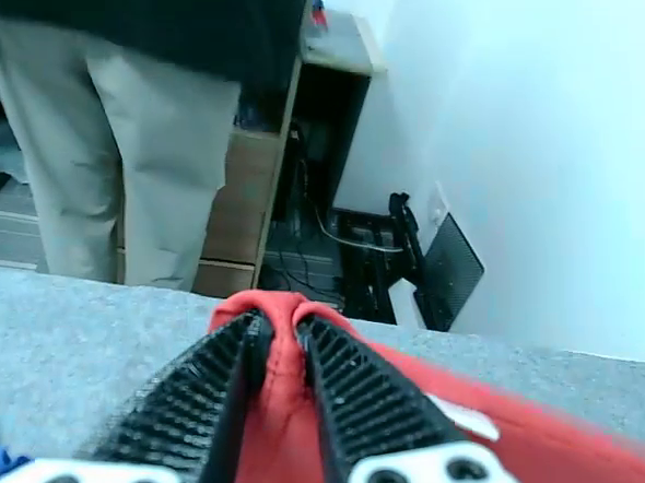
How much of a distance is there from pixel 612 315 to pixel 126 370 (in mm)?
724

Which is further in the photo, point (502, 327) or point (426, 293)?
point (426, 293)

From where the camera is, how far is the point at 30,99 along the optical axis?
2.340ft

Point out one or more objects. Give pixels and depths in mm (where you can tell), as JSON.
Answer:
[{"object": "red shirt", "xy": [283, 414], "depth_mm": 121}, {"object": "cabinet", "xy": [294, 162]}]

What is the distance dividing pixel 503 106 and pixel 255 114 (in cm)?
52.1

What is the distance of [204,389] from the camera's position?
0.312ft

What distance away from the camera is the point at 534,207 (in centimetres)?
96.3

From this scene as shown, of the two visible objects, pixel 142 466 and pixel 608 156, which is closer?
pixel 142 466

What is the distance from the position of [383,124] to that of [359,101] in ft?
0.349

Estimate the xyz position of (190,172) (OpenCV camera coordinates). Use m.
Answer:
(-0.206, -0.109, 0.770)

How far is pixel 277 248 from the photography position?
5.011 feet

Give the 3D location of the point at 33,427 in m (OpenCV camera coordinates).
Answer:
(-0.261, 0.168, 0.444)

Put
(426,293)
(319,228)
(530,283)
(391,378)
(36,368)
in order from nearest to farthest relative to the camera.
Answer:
(391,378)
(36,368)
(530,283)
(426,293)
(319,228)

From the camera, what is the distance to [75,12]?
0.586 meters

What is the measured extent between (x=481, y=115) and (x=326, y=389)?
1.105 metres

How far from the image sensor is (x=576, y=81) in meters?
0.844

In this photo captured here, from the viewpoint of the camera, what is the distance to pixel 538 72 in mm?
927

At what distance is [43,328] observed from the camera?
532 mm
